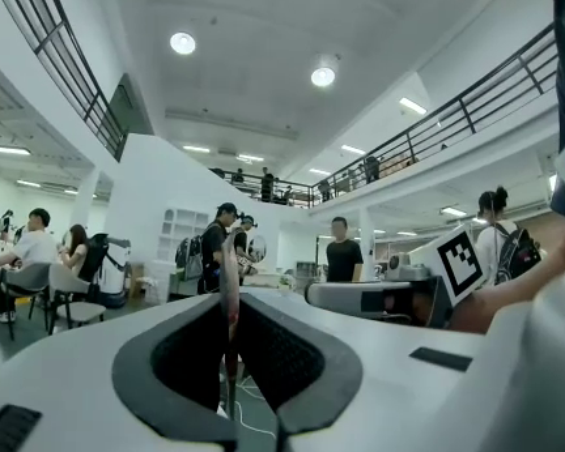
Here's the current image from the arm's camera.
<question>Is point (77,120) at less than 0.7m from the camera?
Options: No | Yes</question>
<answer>No</answer>
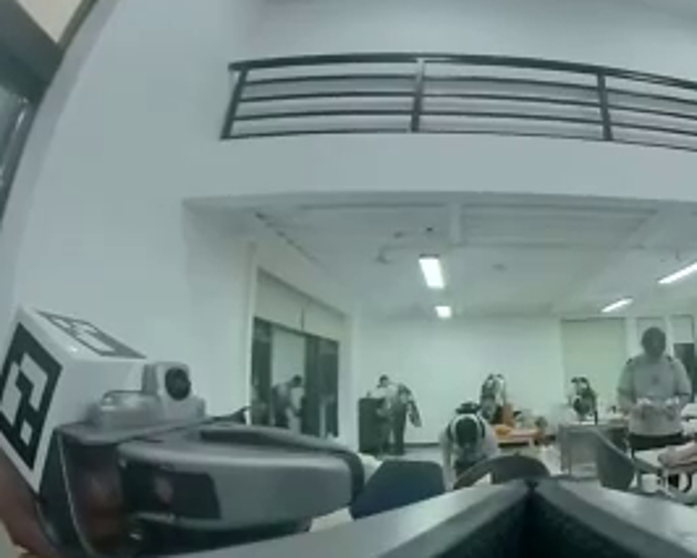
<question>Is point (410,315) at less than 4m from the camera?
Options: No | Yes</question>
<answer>No</answer>
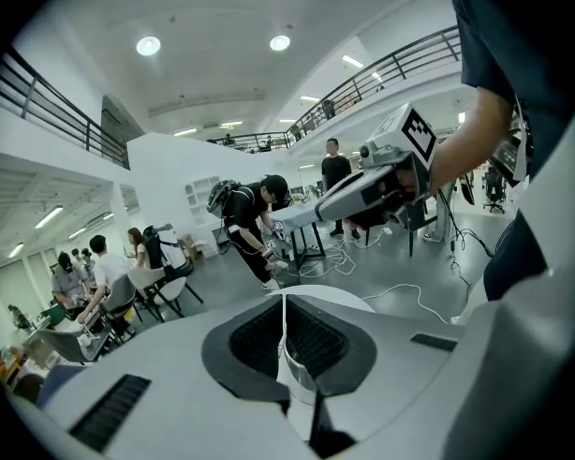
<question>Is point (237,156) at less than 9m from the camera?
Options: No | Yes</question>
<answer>Yes</answer>
